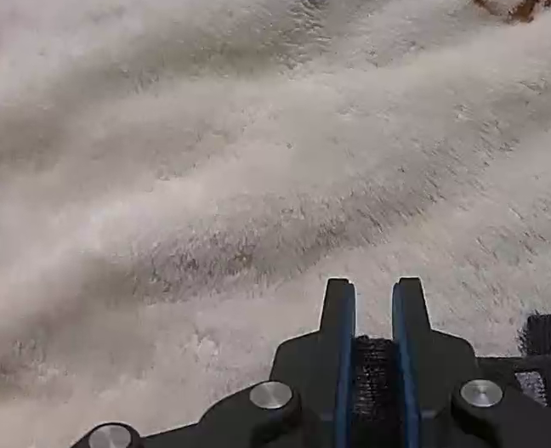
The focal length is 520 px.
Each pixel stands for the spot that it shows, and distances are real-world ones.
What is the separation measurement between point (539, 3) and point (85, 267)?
213mm

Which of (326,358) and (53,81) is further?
(53,81)

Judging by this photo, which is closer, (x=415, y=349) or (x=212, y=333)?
(x=415, y=349)

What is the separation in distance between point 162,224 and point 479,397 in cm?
10.8

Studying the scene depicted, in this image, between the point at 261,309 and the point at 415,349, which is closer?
the point at 415,349

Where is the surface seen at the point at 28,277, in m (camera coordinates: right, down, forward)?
(-0.076, 0.018, 0.147)

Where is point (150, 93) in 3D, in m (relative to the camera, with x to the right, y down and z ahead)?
(-0.043, -0.043, 0.168)

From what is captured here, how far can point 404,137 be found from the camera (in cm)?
17.5

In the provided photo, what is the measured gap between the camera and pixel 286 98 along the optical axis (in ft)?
0.570

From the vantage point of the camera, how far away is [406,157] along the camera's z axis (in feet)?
0.569

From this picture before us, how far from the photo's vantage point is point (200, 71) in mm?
172

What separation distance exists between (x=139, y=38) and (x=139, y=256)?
76 millimetres

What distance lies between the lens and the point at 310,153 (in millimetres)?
169

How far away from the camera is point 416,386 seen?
87 millimetres

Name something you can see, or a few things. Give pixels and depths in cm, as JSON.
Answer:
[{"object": "floral blanket", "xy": [212, 105], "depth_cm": 17.0}]

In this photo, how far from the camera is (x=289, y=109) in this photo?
0.567 feet

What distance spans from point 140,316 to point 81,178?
4.7 centimetres

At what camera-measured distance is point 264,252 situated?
16.0 centimetres
